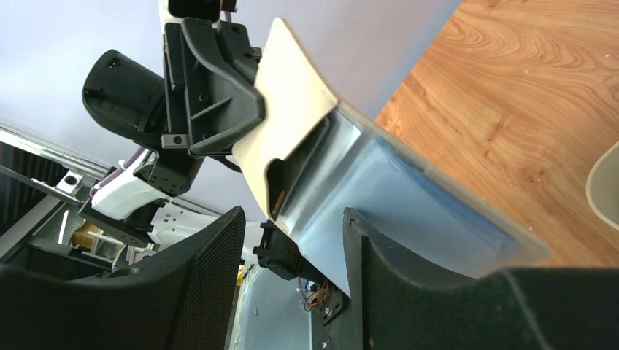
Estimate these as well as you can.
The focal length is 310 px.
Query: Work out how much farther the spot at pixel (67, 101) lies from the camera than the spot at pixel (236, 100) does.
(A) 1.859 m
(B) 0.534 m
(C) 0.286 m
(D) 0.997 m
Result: B
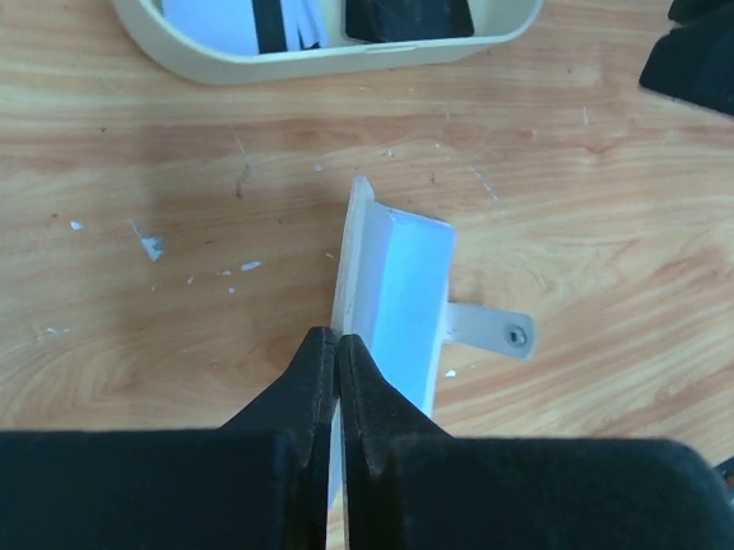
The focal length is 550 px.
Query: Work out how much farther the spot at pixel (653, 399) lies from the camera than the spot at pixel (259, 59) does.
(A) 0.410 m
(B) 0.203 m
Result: B
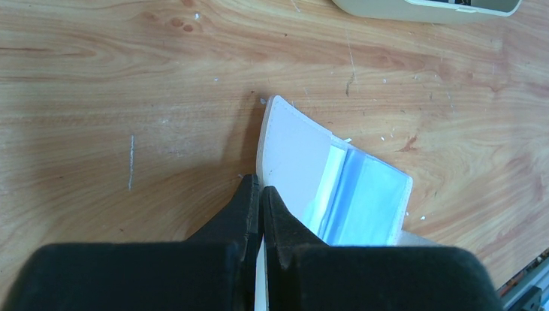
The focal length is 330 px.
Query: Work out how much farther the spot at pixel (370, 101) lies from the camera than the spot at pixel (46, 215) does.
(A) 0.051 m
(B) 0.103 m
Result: B
